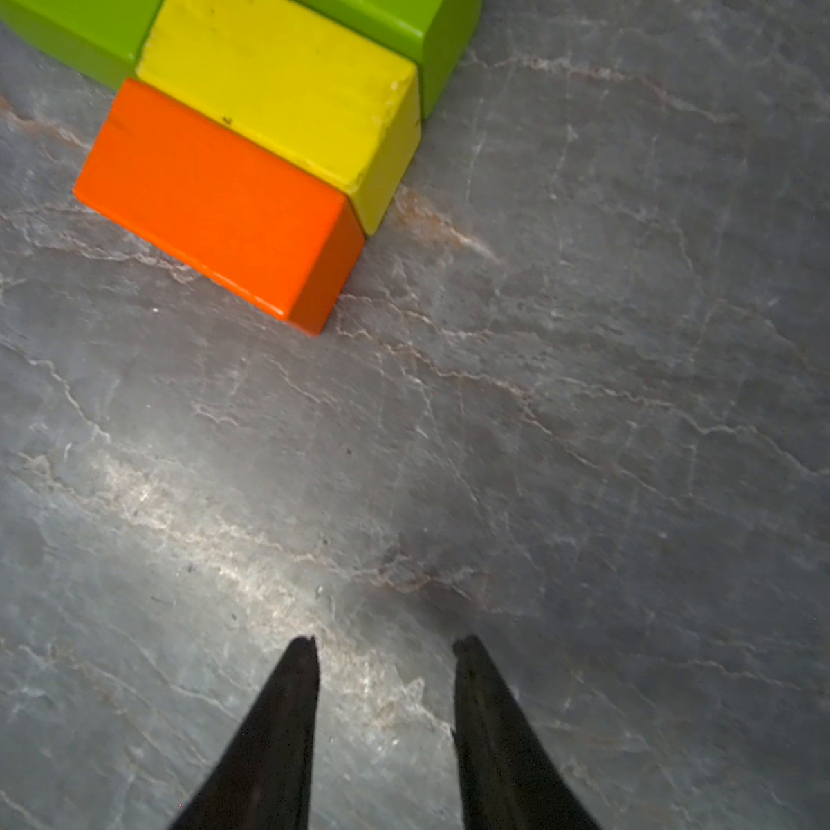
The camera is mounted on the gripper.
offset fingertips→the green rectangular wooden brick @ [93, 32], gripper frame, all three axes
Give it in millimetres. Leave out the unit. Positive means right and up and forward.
(-68, +112, +71)
